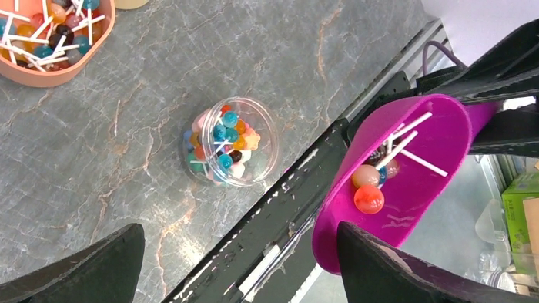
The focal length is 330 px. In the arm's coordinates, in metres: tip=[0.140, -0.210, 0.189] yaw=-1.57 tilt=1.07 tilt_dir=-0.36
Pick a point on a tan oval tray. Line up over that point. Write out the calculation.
Tan oval tray: at (36, 79)
Going straight down, the gripper lands at: (130, 220)
Gap right in the picture ≈ -0.078 m
Gap up in the picture ≈ 0.103 m
Picture right, in the arm's axes = (cos(yaw), sin(yaw)) = (cos(-1.57), sin(-1.57)) = (0.001, -1.000)
Picture up, in the arm's axes = (-sin(yaw), cos(yaw)) = (1.000, 0.001)
Move = gap right * picture right + gap up * picture up = -0.078 * (0.001, -1.000) + 0.103 * (1.000, 0.001) = (0.103, 0.078) m
New position = tip + move = (0.140, -0.210) + (0.103, 0.078) = (0.243, -0.132) m
Distance to move = sqrt(0.103^2 + 0.078^2) = 0.129 m
Lined up already (within 0.02 m)? 0.129 >= 0.02, so no
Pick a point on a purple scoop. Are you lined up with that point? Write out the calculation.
Purple scoop: at (449, 130)
Going straight down, the gripper lands at: (130, 220)
Gap right in the picture ≈ 0.113 m
Gap up in the picture ≈ 0.051 m
Picture right, in the arm's axes = (cos(yaw), sin(yaw)) = (cos(-1.57), sin(-1.57)) = (0.001, -1.000)
Picture up, in the arm's axes = (-sin(yaw), cos(yaw)) = (1.000, 0.001)
Move = gap right * picture right + gap up * picture up = 0.113 * (0.001, -1.000) + 0.051 * (1.000, 0.001) = (0.051, -0.113) m
New position = tip + move = (0.140, -0.210) + (0.051, -0.113) = (0.191, -0.323) m
Distance to move = sqrt(0.051^2 + (-0.113)^2) = 0.124 m
Lined up (within 0.02 m)? 0.124 >= 0.02, so no
